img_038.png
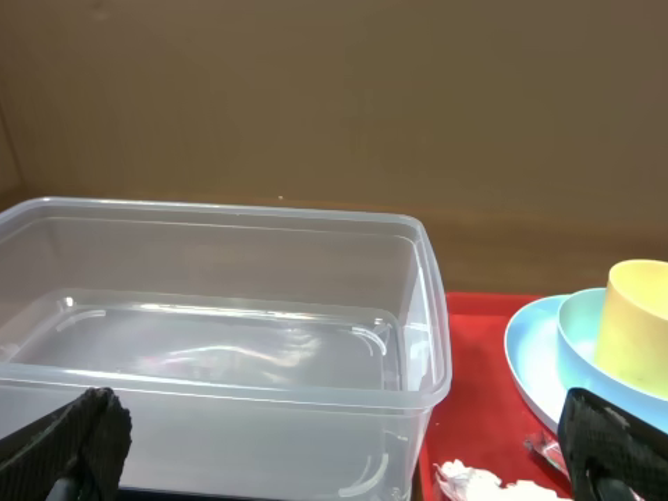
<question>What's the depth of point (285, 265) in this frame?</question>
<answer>376 mm</answer>
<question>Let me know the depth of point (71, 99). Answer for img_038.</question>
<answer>605 mm</answer>
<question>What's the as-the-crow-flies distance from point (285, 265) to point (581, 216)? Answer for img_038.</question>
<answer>443 mm</answer>
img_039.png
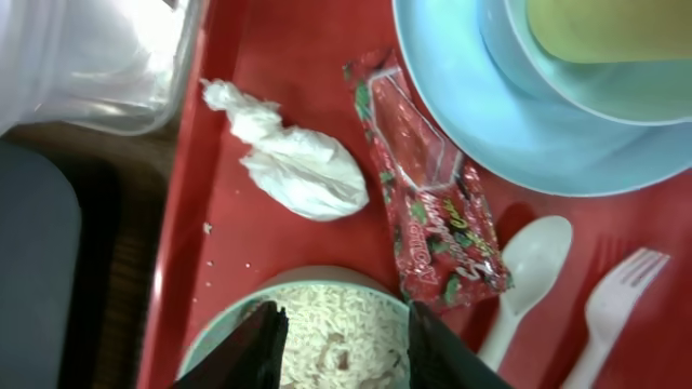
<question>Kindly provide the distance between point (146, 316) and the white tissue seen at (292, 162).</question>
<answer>121 mm</answer>
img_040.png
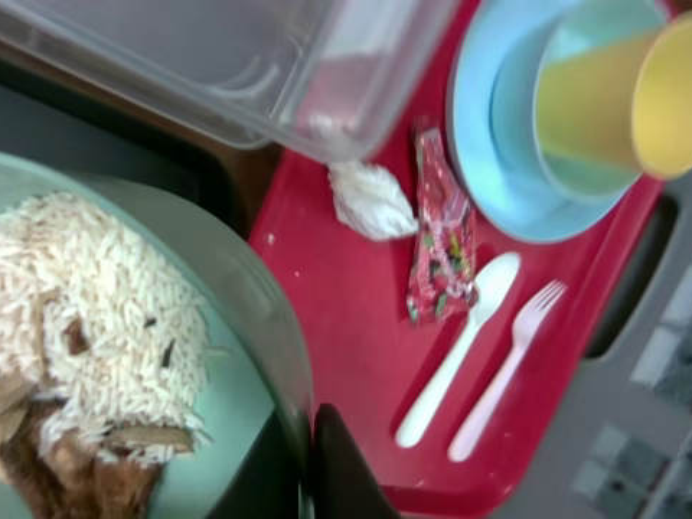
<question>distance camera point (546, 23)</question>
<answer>295 mm</answer>
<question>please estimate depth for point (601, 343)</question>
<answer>396 mm</answer>
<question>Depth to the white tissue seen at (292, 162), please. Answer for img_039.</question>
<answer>153 mm</answer>
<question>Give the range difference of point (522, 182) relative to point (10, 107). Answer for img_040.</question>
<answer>131 mm</answer>
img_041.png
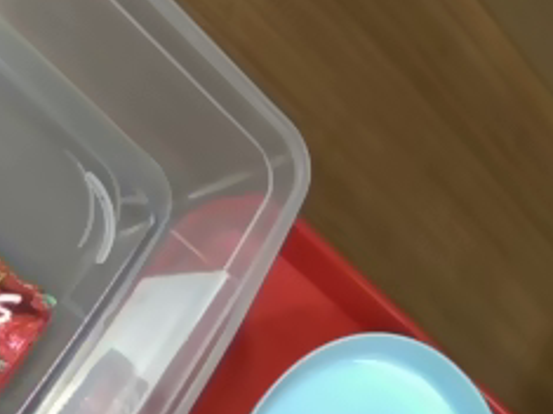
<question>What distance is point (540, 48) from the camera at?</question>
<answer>515 mm</answer>
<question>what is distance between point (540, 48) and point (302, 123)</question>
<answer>206 mm</answer>
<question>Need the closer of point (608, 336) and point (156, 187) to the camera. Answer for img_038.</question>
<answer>point (608, 336)</answer>
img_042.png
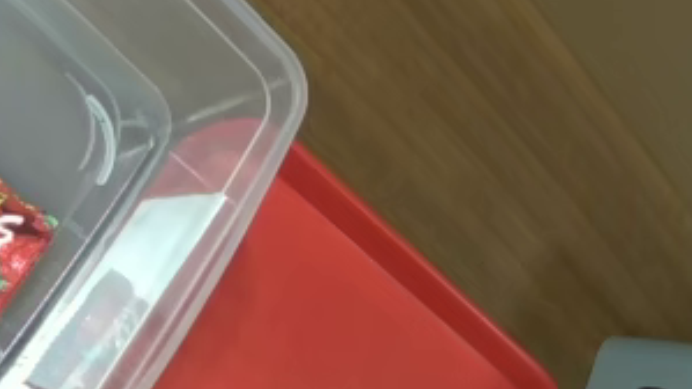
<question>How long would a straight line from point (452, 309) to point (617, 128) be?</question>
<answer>236 mm</answer>
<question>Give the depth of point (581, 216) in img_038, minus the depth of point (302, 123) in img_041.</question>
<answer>201 mm</answer>
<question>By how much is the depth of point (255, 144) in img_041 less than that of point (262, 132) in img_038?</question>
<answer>332 mm</answer>
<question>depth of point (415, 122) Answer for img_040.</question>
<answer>282 mm</answer>
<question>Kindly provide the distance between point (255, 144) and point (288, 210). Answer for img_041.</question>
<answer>29 mm</answer>
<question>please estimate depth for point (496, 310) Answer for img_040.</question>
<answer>360 mm</answer>
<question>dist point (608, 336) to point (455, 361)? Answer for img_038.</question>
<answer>109 mm</answer>
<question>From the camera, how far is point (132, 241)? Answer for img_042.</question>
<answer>281 mm</answer>
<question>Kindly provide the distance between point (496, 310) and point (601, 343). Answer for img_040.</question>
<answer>107 mm</answer>
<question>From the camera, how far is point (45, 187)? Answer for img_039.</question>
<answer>140 mm</answer>
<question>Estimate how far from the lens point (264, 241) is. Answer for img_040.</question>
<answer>261 mm</answer>
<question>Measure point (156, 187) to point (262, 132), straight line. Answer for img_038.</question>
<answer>180 mm</answer>
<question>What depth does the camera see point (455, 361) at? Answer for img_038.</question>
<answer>352 mm</answer>
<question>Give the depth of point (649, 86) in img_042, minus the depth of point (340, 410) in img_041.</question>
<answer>186 mm</answer>
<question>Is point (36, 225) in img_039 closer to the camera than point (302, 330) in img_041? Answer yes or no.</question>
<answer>yes</answer>
